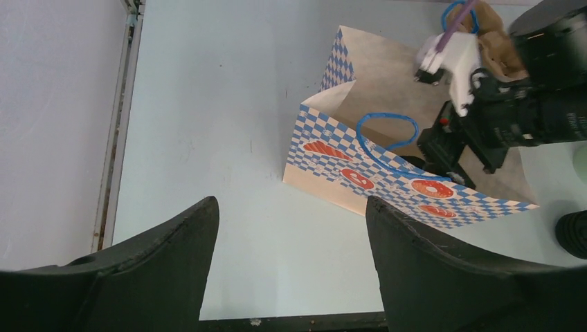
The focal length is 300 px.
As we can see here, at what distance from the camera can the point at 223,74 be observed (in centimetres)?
63.8

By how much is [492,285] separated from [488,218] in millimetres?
394

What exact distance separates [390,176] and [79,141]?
0.534 metres

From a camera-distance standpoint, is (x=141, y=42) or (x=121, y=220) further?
(x=141, y=42)

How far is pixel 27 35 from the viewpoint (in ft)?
1.368

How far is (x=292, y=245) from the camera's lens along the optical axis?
550 millimetres

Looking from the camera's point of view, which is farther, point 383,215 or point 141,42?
point 141,42

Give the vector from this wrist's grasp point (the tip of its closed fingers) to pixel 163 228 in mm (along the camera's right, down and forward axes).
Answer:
(-43, 3, -49)

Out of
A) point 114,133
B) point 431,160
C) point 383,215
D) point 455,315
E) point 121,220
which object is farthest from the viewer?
point 114,133

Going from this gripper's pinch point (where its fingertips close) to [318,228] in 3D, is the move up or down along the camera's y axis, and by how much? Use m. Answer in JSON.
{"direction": "down", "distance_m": 0.099}

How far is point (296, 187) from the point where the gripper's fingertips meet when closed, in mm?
430

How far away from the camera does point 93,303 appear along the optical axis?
5.7 cm

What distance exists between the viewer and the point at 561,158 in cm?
64.6

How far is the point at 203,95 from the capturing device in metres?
0.620

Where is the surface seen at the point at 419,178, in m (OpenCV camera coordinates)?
(0.142, 0.013, 0.340)

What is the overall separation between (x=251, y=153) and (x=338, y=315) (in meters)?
0.341

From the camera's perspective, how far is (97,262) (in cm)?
7.1

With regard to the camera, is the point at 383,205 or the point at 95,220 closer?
the point at 383,205

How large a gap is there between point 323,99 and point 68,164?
45.5cm

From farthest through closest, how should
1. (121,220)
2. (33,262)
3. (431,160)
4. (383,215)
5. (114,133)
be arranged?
(114,133)
(121,220)
(33,262)
(431,160)
(383,215)

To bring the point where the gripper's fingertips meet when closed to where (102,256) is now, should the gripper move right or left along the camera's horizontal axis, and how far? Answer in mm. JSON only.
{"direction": "left", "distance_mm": 49}

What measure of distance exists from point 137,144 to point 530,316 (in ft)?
2.091

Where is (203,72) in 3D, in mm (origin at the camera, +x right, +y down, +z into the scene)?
(-197, -203, 635)

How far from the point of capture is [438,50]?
28.0 centimetres

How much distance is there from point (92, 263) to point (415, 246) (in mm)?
86

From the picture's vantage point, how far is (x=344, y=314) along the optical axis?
52.5 cm

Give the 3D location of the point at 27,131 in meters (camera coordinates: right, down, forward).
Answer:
(-0.379, -0.050, 0.417)
